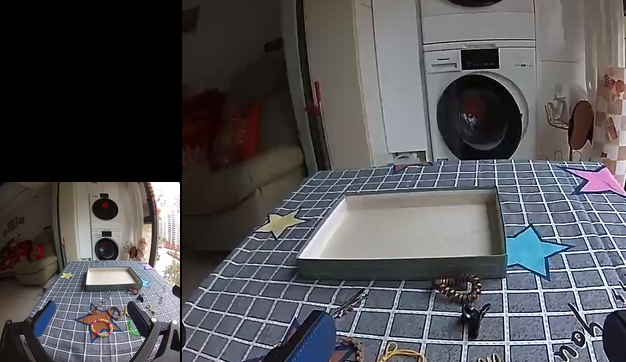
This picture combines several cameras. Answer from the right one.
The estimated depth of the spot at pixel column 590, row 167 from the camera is 662 mm.
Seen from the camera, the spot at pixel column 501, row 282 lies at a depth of 362 mm.
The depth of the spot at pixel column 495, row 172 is 691 mm.
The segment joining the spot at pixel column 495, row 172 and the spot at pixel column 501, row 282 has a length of 370 mm.
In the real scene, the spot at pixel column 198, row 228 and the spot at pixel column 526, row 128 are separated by 1869 mm, point to point.
